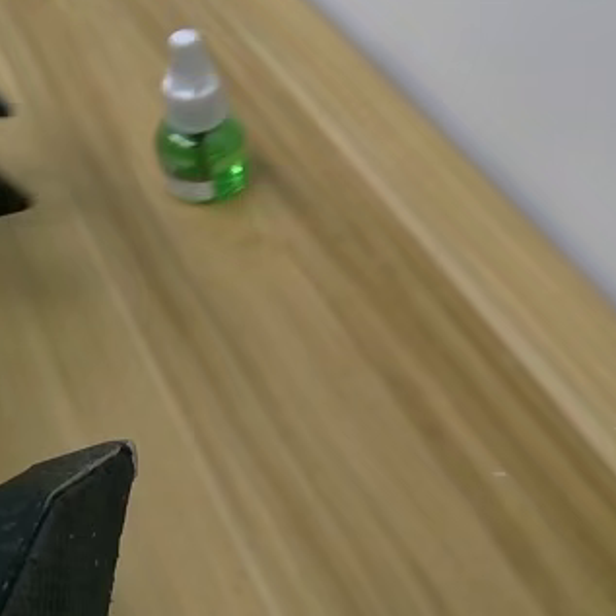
The estimated width of the white cap located at (191, 82) is 2.6 centimeters.
The span of the white cap located at (191, 82) along its longest direction is 4.3 centimeters.
The white cap located at (191, 82) has a depth from the camera of 34.1 centimeters.
Going straight from the white cap located at (191, 82) to the bottle located at (199, 138) covers 2.6 centimeters.
